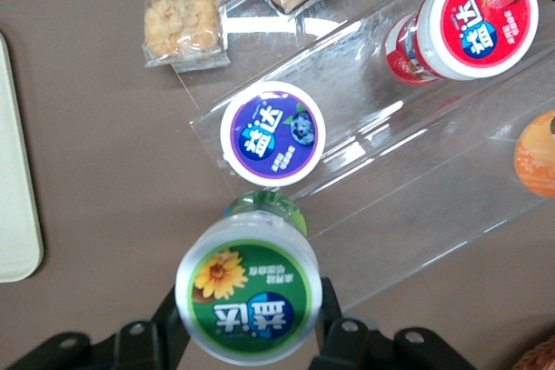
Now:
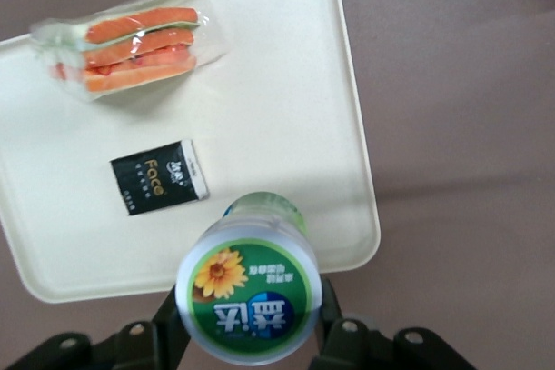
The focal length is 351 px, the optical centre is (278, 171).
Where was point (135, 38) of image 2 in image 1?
out of view
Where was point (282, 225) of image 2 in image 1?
moved
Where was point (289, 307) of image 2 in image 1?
moved
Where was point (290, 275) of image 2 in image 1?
moved
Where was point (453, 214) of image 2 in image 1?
[106, 239]
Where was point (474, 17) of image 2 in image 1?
[117, 84]
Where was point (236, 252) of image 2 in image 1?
moved
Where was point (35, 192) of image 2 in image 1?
out of view
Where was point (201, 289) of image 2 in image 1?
moved
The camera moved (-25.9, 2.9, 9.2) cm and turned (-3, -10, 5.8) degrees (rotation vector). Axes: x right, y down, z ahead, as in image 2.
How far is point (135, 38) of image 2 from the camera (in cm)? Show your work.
Same point in image 1: out of view, so can't triangulate
Depth ≈ 24.5 cm
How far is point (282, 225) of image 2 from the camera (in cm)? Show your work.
Same point in image 1: it moved, so can't triangulate
Depth ≈ 13.4 cm
